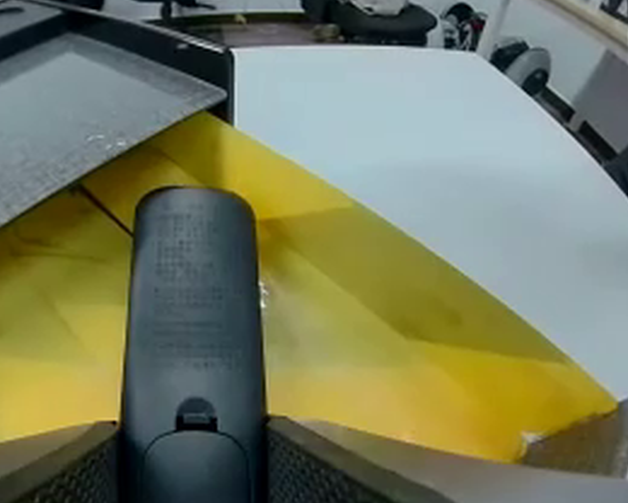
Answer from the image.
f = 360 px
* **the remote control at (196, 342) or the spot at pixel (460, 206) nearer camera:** The remote control at (196, 342).
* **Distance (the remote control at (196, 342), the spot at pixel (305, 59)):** 29.3 centimetres.
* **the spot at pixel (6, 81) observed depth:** 13.5 centimetres.
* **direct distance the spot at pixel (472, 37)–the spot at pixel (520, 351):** 242.1 centimetres.
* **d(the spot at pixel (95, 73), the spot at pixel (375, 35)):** 159.7 centimetres.
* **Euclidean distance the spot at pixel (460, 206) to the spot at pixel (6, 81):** 26.3 centimetres.
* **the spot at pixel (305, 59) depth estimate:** 31.2 centimetres.
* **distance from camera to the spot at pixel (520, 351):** 11.8 centimetres.
